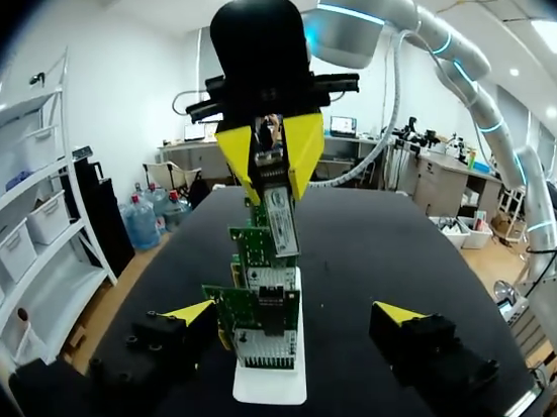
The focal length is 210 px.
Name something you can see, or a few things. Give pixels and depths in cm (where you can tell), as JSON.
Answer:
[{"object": "circuit boards", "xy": [260, 318]}, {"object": "optical module", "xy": [281, 221], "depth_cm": 12.6}]

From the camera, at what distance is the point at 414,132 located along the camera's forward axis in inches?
74.32

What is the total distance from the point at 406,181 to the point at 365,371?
2349 millimetres

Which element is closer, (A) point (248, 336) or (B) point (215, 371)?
(A) point (248, 336)

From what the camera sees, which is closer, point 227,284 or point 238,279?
point 238,279

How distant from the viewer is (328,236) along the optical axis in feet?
1.475

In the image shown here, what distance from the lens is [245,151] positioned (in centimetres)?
13.7

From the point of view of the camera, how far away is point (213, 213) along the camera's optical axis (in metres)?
0.564

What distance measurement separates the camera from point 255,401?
15.4cm

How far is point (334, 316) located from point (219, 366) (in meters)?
0.169

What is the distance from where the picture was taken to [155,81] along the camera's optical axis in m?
2.013

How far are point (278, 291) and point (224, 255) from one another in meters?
0.298

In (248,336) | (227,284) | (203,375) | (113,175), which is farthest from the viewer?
(113,175)

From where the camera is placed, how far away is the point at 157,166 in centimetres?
184.6

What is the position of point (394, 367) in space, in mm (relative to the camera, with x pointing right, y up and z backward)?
(48, -66, -60)

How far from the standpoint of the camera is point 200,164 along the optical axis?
3.146 m

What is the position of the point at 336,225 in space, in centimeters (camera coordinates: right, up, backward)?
(13.7, -4.0, -49.3)

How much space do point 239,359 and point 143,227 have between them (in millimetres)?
1763
